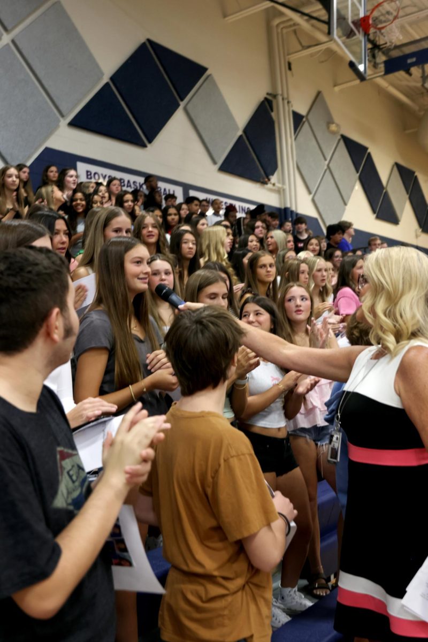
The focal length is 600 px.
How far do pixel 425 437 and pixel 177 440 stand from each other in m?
0.62

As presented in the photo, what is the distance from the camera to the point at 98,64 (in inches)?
291

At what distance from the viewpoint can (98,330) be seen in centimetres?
219

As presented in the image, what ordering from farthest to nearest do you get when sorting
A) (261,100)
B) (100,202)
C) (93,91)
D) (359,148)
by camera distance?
(359,148)
(261,100)
(93,91)
(100,202)

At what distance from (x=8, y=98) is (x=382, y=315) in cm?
584

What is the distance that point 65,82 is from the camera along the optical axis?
22.8 ft

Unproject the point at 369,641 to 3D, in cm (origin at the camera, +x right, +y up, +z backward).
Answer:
(49, -100, -187)

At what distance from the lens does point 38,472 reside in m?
1.00

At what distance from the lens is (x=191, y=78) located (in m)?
8.84

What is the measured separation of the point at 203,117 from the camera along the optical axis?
357 inches

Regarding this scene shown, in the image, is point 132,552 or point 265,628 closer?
point 132,552

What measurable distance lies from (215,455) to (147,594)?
3.76ft

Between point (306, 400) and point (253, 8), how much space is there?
8239 mm

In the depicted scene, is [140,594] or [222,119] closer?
[140,594]

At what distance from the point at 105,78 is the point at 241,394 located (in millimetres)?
6126

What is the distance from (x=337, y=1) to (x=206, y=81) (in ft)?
8.37

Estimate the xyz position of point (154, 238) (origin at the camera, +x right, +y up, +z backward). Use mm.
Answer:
(-435, 604, -4379)

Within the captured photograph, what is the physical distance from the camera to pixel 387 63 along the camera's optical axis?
32.7 feet

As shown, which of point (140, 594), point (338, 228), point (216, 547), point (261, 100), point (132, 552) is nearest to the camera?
point (132, 552)

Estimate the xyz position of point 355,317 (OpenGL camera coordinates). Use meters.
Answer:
(0.49, 0.01, -2.08)

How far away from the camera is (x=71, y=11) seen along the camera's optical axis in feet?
23.3

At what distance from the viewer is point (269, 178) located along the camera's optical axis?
10.6 meters

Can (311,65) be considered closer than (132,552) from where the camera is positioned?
No
